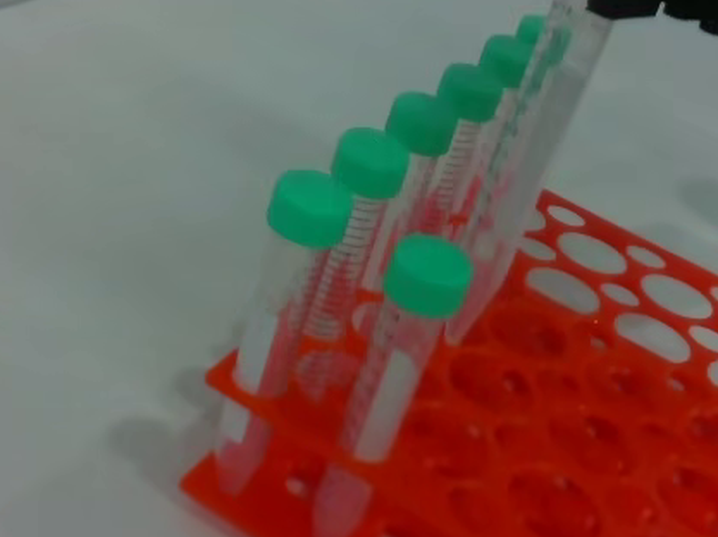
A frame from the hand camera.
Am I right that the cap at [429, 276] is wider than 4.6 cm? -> No.
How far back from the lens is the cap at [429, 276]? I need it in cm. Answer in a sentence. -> The cap at [429, 276] is at a depth of 25.2 cm.
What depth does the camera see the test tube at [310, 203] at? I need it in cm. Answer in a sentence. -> The test tube at [310, 203] appears at a camera distance of 26.1 cm.
